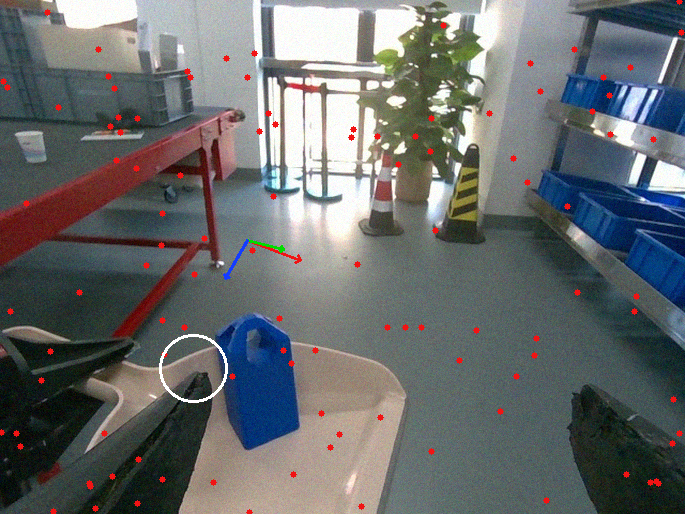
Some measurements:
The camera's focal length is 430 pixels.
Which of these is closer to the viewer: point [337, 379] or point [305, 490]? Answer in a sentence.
Point [305, 490] is closest.

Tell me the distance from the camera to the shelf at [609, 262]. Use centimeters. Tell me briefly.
Close to 193.8 cm.

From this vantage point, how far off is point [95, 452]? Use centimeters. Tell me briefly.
Around 7.1 cm.

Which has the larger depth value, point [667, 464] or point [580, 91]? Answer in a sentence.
Point [580, 91] is the farther one.

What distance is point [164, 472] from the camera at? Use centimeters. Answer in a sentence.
The camera is 7.8 cm from point [164, 472].

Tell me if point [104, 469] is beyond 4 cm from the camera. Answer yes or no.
Yes

